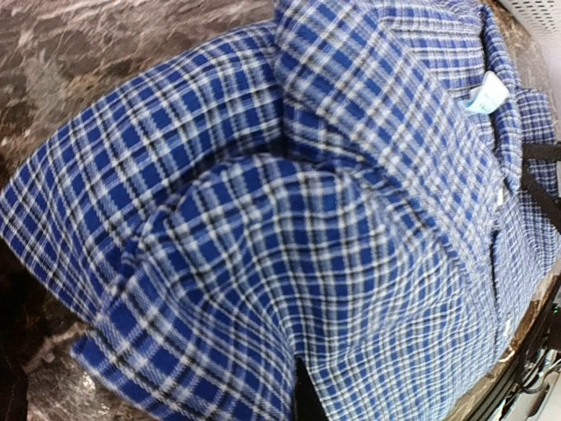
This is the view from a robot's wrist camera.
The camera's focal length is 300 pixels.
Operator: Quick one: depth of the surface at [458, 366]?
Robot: 9.9 centimetres
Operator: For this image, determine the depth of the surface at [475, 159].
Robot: 8.0 centimetres
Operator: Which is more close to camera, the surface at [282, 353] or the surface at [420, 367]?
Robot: the surface at [282, 353]
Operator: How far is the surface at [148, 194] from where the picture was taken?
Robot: 5.5 centimetres
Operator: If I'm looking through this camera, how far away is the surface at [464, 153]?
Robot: 7.6 centimetres
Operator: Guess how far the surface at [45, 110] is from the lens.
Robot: 7.0 centimetres
